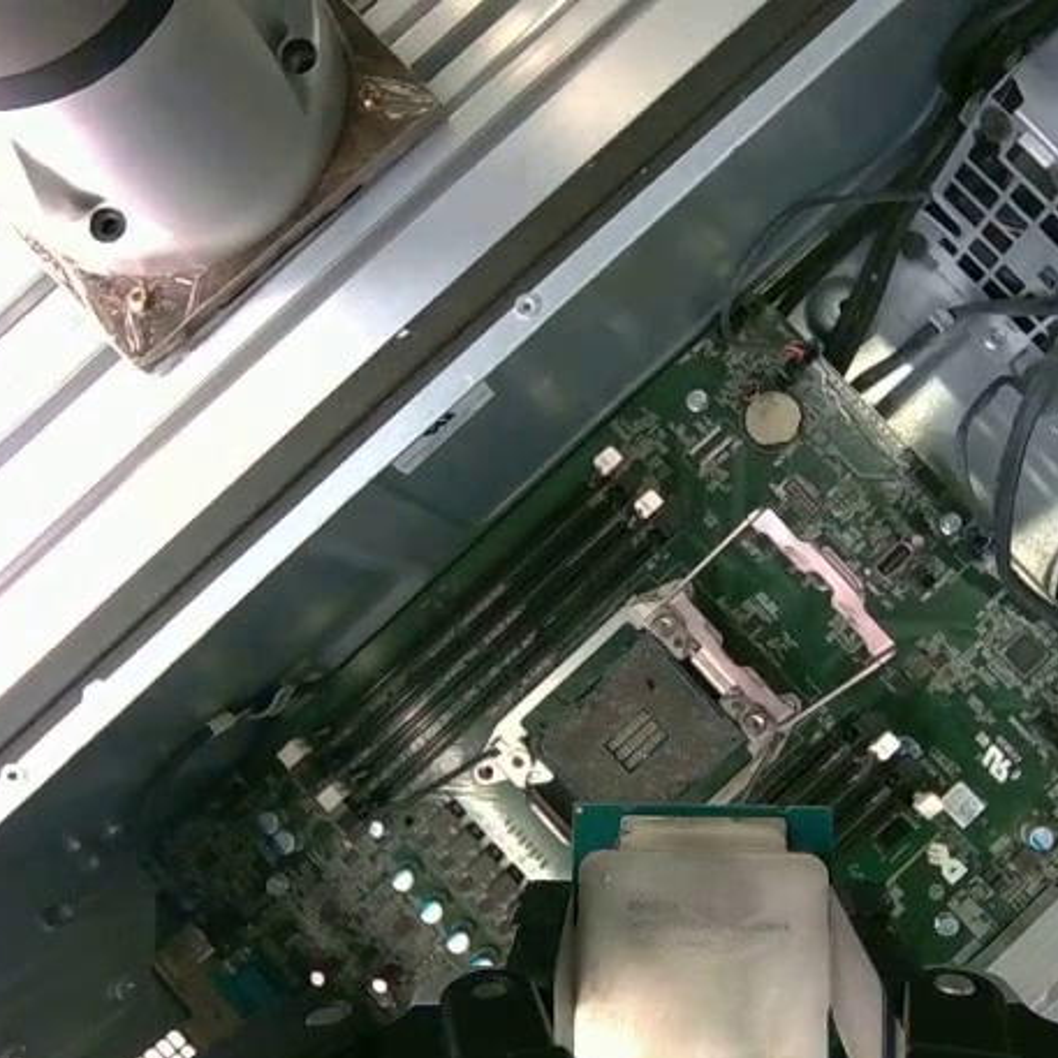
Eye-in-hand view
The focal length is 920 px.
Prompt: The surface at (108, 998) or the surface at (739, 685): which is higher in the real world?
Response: It's the surface at (108, 998).

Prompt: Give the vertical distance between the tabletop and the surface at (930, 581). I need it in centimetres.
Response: It's 1.9 cm up.

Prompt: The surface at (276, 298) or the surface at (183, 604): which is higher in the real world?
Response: The surface at (183, 604) is higher.

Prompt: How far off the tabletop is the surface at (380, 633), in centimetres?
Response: It's 2.2 cm up.

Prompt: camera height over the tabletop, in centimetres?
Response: The camera is at 34.6 cm.

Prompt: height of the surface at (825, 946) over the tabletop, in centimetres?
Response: Its height is 18.6 cm.

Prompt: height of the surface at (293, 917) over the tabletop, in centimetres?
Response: Its height is 2.0 cm.

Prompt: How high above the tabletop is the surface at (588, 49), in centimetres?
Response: It's 0.0 cm up.

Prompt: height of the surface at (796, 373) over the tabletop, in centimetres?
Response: It's 1.8 cm up.

